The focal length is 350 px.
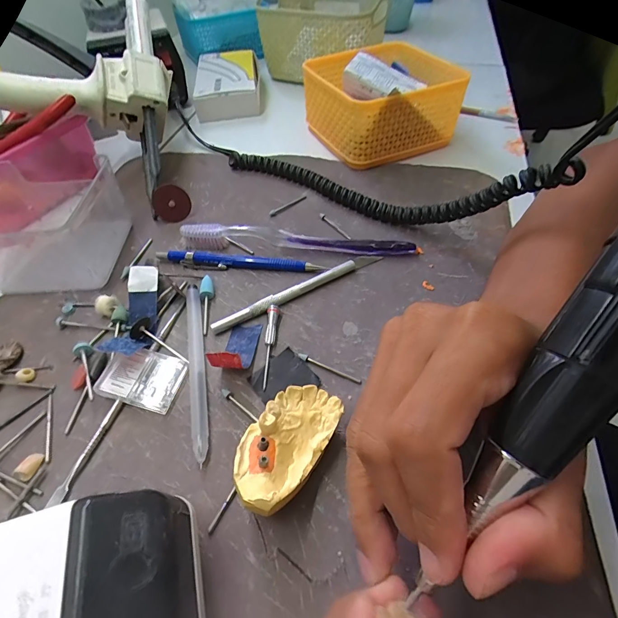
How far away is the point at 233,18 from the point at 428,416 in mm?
638

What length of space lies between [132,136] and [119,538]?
36.6 centimetres

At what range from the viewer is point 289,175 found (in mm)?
347

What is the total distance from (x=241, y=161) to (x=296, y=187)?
0.222 feet

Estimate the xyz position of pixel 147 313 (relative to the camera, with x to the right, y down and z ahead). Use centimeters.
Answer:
(-11.4, 0.3, 24.9)

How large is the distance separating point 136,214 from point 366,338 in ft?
0.801

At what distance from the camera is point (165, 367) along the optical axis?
22.0 cm

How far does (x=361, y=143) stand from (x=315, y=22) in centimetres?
21.1

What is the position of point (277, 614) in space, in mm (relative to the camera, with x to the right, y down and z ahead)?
(-14, 131, 151)

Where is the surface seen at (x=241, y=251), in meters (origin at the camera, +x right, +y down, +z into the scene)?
(-0.057, -0.048, 0.297)

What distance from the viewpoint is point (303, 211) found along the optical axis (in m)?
0.322

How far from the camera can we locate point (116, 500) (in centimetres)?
12.6

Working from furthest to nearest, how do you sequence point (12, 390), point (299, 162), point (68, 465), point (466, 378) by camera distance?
point (299, 162) → point (12, 390) → point (68, 465) → point (466, 378)

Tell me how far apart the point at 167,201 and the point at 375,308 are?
0.676 ft

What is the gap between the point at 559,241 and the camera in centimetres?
21.4

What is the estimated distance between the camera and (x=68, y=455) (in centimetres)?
19.7

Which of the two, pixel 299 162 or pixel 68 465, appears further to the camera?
pixel 299 162

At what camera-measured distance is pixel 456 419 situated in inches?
3.97

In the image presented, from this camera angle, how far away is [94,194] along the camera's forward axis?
254 millimetres

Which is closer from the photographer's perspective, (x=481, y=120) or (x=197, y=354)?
(x=197, y=354)

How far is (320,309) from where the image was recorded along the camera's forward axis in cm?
25.2

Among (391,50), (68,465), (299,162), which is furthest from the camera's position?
(391,50)

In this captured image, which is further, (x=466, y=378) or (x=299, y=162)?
(x=299, y=162)
